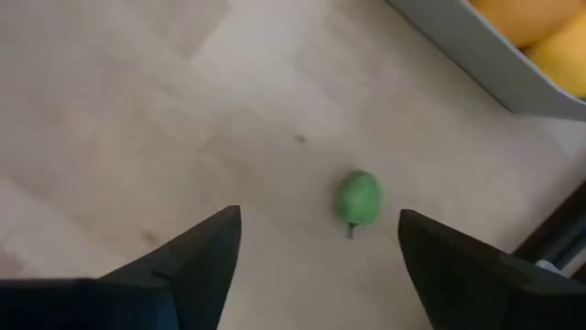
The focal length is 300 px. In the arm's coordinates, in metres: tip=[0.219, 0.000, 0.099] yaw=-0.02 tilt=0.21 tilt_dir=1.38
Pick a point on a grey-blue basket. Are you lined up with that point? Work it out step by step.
Grey-blue basket: pixel (476, 63)
Spot straight below the gripper: (303, 167)
Error right in the image ≈ 0.115 m
Error up in the image ≈ 0.073 m
Image right, in the arm's axes = (cos(yaw), sin(yaw)) = (cos(-0.02), sin(-0.02)) = (1.000, -0.020)
Image up, in the arm's axes = (-sin(yaw), cos(yaw)) = (0.020, 1.000)
Move = error right × image right + error up × image up = 0.115 × (1.000, -0.020) + 0.073 × (0.020, 1.000) = (0.116, 0.071) m
New position = tip + move = (0.219, 0.000) + (0.116, 0.071) = (0.335, 0.071) m
Distance to move = √(0.116² + 0.071²) = 0.136 m
Lined up (within 0.02 m)? 0.136 ≥ 0.02, so no
